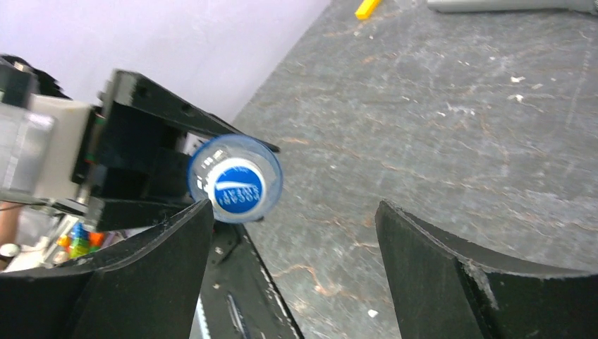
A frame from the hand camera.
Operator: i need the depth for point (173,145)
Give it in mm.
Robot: Approximately 251 mm.
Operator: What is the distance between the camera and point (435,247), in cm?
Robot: Approximately 8.7 cm.
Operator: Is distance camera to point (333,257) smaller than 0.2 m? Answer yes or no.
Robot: No.
